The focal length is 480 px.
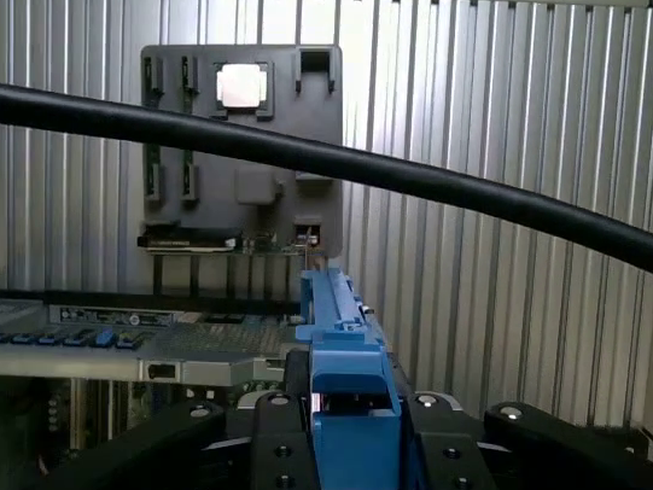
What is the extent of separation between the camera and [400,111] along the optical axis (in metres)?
0.499

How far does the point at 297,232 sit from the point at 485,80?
257mm

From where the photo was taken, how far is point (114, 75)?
481 mm

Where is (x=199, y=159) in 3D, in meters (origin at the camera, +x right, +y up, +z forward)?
(-0.132, 0.088, 0.486)

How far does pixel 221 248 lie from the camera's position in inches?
16.62

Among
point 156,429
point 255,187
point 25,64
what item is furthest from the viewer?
point 25,64

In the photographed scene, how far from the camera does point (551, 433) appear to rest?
0.099 m

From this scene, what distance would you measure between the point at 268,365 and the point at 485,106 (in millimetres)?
351

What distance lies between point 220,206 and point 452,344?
289 millimetres

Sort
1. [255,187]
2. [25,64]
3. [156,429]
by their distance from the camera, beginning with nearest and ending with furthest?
1. [156,429]
2. [255,187]
3. [25,64]

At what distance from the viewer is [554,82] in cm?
50.6

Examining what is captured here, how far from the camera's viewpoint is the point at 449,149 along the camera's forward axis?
0.506 metres

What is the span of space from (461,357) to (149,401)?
33.7cm

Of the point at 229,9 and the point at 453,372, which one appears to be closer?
the point at 229,9

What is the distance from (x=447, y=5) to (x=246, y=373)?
16.45 inches

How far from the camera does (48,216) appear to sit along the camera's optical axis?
48.9cm

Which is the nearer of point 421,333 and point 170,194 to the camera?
point 170,194

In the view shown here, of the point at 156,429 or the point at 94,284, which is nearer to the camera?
the point at 156,429

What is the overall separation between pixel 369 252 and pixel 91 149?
0.314 m

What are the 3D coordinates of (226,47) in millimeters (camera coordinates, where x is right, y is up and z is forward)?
(-103, 202, 479)

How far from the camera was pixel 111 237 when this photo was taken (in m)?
0.493

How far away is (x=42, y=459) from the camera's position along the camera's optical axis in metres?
0.466

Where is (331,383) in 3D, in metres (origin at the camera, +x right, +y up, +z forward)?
(0.001, -0.034, 0.116)
